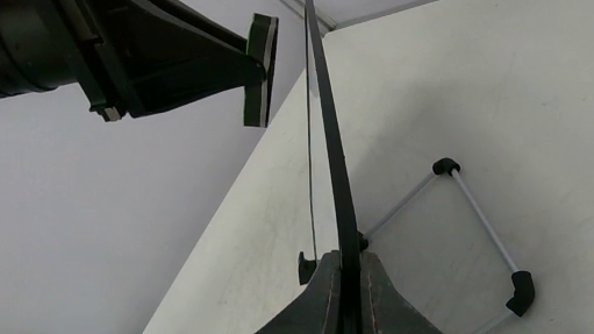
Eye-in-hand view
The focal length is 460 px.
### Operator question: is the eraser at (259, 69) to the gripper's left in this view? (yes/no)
Yes.

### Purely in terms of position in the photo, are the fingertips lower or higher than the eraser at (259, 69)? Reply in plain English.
In the photo, the fingertips appear lower than the eraser at (259, 69).

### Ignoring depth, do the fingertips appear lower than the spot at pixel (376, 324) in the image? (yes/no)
No.

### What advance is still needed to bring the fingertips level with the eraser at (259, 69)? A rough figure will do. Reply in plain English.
For the fingertips to be even with the eraser at (259, 69), the arm must advance 175 millimetres.

